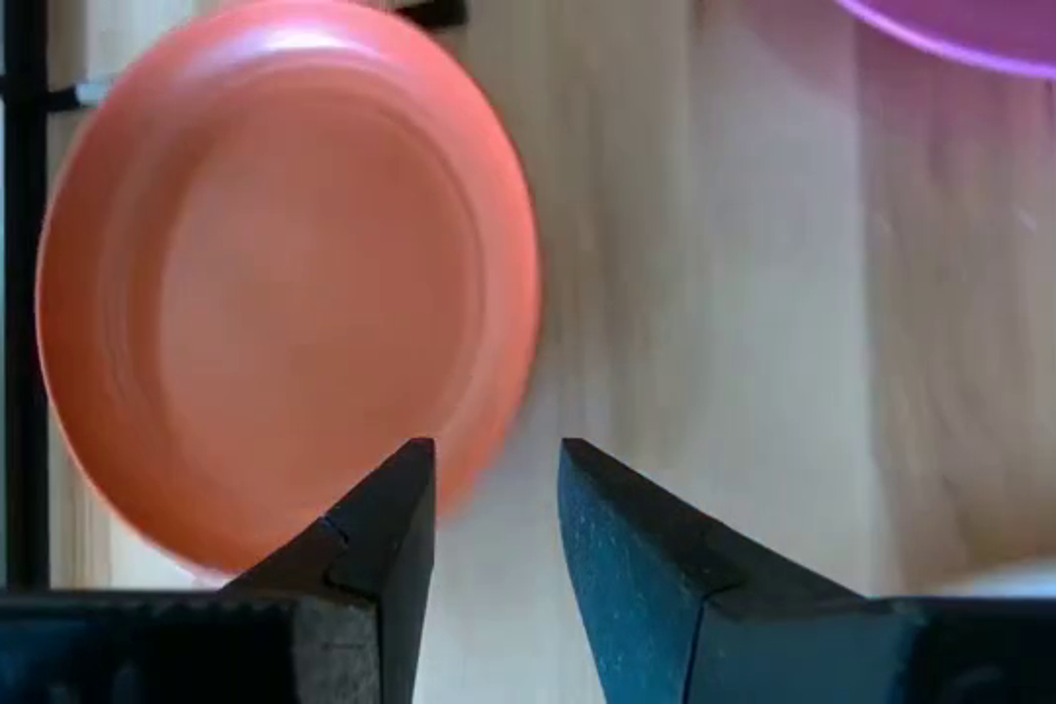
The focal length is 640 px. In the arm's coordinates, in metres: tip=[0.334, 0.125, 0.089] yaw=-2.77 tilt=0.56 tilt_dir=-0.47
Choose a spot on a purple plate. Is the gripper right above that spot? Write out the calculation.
Purple plate: pixel (1004, 36)
Where the gripper would land: (598, 433)
Gap right in the image ≈ 0.099 m
Gap up in the image ≈ 0.097 m
Image right, in the arm's axes = (cos(yaw), sin(yaw)) = (cos(-2.77), sin(-2.77)) = (-0.932, -0.363)
Image up, in the arm's axes = (-sin(yaw), cos(yaw)) = (0.363, -0.932)
Move = gap right × image right + gap up × image up = 0.099 × (-0.932, -0.363) + 0.097 × (0.363, -0.932) = (-0.057, -0.126) m
Target = tip + move = (0.334, 0.125) + (-0.057, -0.126) = (0.277, -0.001) m
Length of the move = √((-0.057)² + (-0.126)²) = 0.138 m
Lined up (within 0.02 m)? 0.138 ≥ 0.02, so no
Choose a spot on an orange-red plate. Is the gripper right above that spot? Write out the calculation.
Orange-red plate: pixel (288, 266)
Where the gripper would land: (598, 433)
Gap right in the image ≈ -0.112 m
Gap up in the image ≈ 0.060 m
Image right, in the arm's axes = (cos(yaw), sin(yaw)) = (cos(-2.77), sin(-2.77)) = (-0.932, -0.363)
Image up, in the arm's axes = (-sin(yaw), cos(yaw)) = (0.363, -0.932)
Move = gap right × image right + gap up × image up = -0.112 × (-0.932, -0.363) + 0.060 × (0.363, -0.932) = (0.126, -0.015) m
Target = tip + move = (0.334, 0.125) + (0.126, -0.015) = (0.460, 0.110) m
Length of the move = √(0.126² + (-0.015)²) = 0.127 m
Lined up (within 0.02 m)? 0.127 ≥ 0.02, so no
